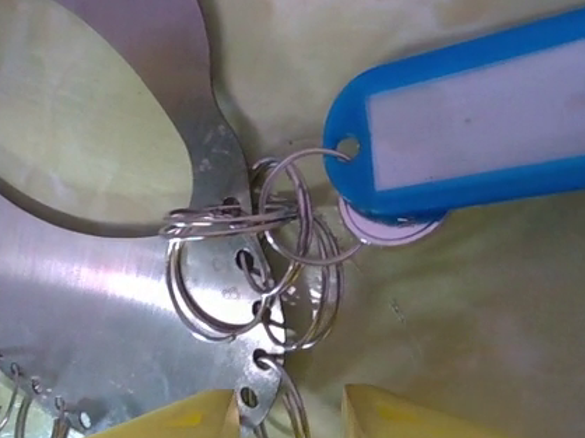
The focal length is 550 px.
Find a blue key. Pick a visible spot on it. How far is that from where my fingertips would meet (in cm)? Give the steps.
Where the fingertips would meet: pixel (289, 413), depth ≈ 9.3 cm
Blue key: pixel (514, 129), depth ≈ 7.0 cm
Forward = object depth - fingertip depth = 7.0 - 9.3 = -2.3 cm
Right of the fingertips ≈ 2.9 cm
Down from the fingertips ≈ -4.6 cm
Total distance = √(forward² + right² + down²) = √((-2.3)² + 2.9² + (-4.6)²) = 5.9 cm
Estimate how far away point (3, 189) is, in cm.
14.5
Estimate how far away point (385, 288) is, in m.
0.090
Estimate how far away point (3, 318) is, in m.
0.152
